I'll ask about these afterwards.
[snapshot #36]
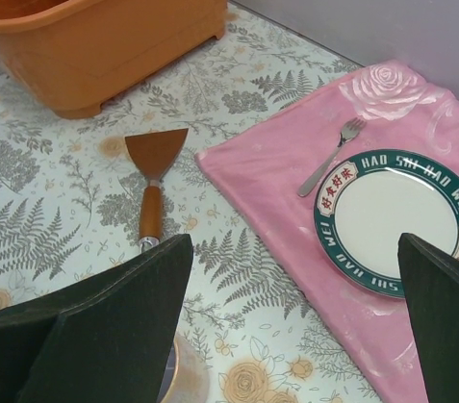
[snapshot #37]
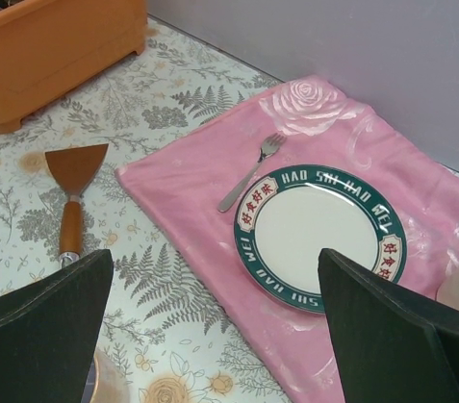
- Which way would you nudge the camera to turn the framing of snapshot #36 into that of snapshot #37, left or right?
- right
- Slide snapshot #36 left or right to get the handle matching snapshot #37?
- left
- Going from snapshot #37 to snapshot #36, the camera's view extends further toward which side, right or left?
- left
